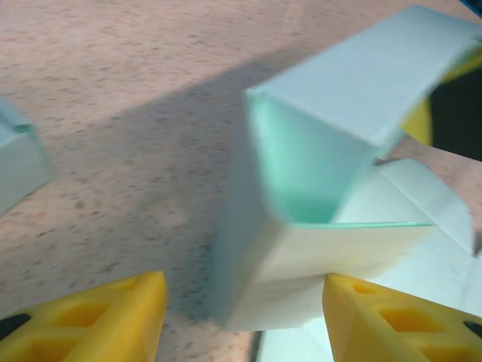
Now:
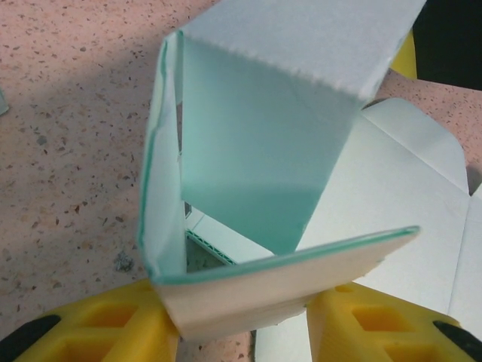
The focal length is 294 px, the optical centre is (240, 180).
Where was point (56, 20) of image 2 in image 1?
[92, 92]
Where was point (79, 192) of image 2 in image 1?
[111, 253]
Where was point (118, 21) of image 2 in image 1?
[145, 90]
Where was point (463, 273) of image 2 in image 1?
hidden
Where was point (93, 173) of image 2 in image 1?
[122, 235]
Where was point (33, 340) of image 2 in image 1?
on the gripper
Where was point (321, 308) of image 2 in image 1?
on the gripper
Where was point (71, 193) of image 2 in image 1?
[104, 254]
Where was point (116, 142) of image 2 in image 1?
[143, 205]
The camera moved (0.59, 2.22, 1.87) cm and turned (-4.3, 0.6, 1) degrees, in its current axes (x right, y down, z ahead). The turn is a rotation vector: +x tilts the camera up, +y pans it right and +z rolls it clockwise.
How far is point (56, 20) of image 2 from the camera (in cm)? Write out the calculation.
Same point in image 1: (92, 92)
Lens distortion: small
With the camera's turn undone = (92, 92) rotated by (4.3, -0.6, -1) degrees = (82, 70)
Disparity in y = 70 - 20 = 50 px
Pixels from centre = 70 - 180 = -110 px
Depth = (focal length * move down - pixels from centre * move ahead) / disparity = (294 * 2.22 - (-110) * 1.87) / 50 = (652.68 - (-205.7)) / 50 = 858.38 / 50 = 17.2 cm
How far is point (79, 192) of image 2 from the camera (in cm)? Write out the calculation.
Same point in image 1: (111, 253)
Lens distortion: small
With the camera's turn undone = (111, 253) rotated by (4.3, -0.6, -1) degrees = (110, 232)
Disparity in y = 232 - 192 = 40 px
Pixels from centre = 232 - 180 = 52 px
Depth = (focal length * move down - pixels from centre * move ahead) / disparity = (294 * 2.22 - 52 * 1.87) / 40 = (652.68 - 97.24) / 40 = 555.44 / 40 = 13.9 cm
